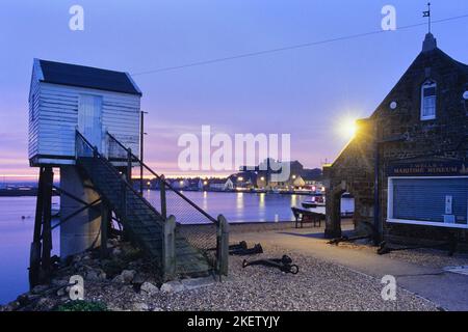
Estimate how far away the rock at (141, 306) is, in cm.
795.3
